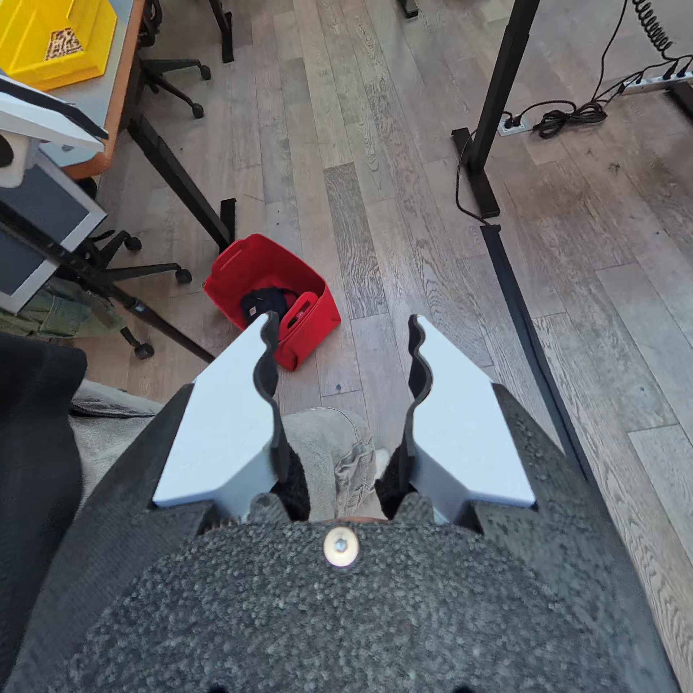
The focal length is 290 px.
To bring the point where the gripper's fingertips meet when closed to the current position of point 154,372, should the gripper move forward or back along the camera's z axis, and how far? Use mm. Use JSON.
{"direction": "forward", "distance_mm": 1107}

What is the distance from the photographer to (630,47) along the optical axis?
157.0 centimetres

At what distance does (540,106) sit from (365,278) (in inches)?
52.43

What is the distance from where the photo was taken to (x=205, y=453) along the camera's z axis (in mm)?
70

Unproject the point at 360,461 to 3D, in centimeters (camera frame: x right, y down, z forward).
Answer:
(2.4, 19.0, 48.1)

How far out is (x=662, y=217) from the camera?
1205 mm

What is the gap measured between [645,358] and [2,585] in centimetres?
150.6

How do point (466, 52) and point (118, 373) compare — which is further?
point (466, 52)

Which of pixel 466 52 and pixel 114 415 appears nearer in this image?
pixel 114 415

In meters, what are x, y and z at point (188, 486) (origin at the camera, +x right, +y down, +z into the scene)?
(-0.034, 0.030, 0.063)

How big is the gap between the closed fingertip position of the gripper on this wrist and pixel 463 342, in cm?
108.5

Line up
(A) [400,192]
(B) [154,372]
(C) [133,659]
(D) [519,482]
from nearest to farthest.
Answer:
1. (C) [133,659]
2. (D) [519,482]
3. (B) [154,372]
4. (A) [400,192]

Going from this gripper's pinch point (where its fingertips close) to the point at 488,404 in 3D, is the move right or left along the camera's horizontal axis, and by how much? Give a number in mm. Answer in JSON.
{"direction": "right", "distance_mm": 41}

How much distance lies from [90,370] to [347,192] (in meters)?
1.466

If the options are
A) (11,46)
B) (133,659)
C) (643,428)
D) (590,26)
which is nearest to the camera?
(133,659)

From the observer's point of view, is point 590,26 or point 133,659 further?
point 590,26

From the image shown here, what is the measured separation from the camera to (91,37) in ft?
2.270

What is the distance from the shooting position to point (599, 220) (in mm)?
1240

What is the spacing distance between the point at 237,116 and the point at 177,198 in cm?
67.9

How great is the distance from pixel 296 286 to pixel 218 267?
31.6 centimetres

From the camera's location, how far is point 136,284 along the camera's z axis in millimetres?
1441

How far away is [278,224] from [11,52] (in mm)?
897

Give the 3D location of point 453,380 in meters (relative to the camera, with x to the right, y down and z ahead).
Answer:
(0.034, 0.011, 0.092)

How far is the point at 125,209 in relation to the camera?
5.364 ft

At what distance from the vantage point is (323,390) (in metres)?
1.141

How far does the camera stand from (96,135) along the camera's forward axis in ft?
0.776

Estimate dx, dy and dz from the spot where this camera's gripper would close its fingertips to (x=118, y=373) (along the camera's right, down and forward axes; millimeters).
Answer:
(-1005, 132, 1128)
